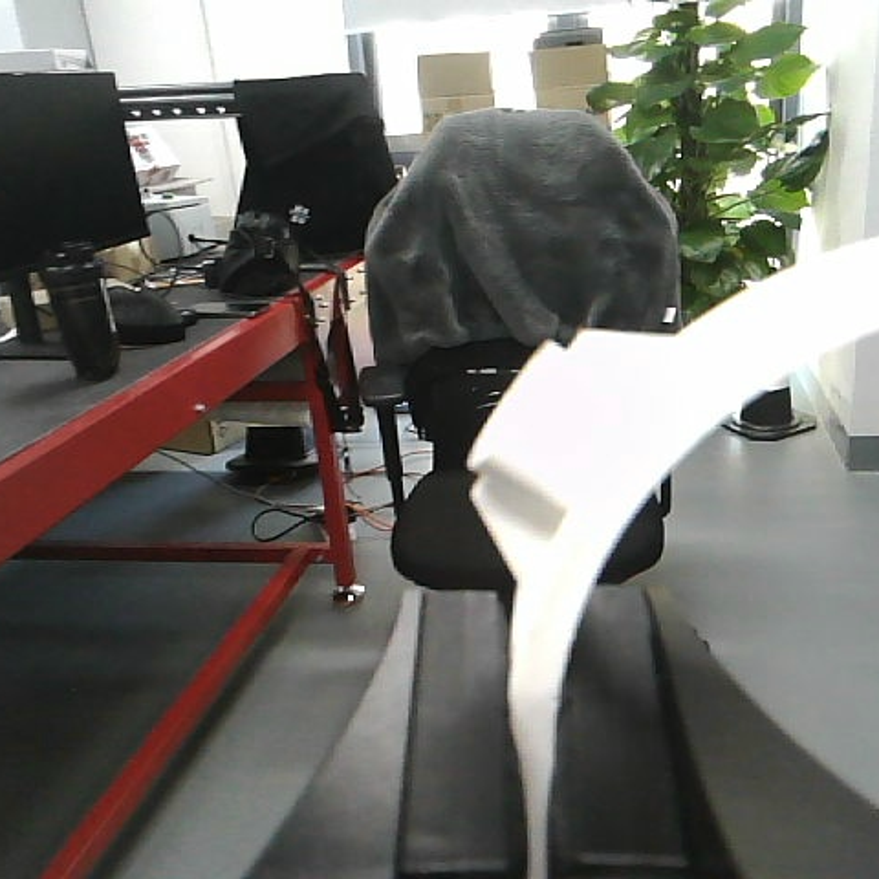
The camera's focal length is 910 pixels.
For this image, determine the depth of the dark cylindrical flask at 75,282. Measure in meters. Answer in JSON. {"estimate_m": 1.36}
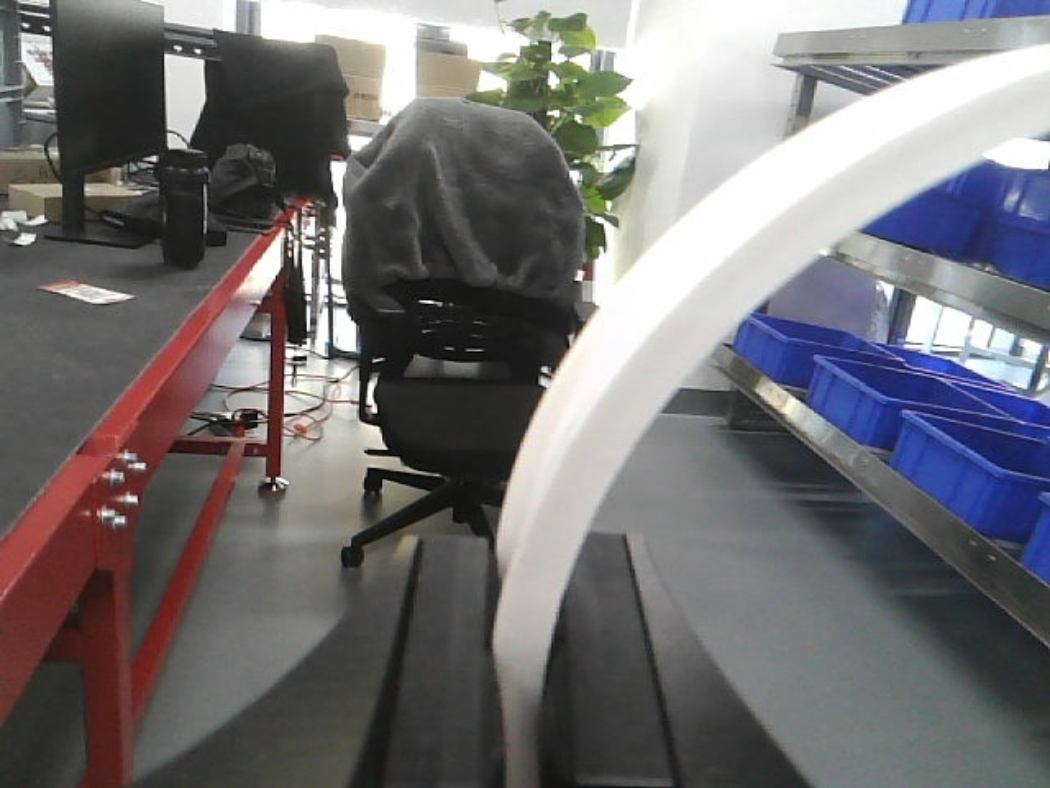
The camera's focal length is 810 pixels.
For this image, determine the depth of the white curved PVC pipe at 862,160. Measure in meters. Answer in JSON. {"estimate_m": 0.07}
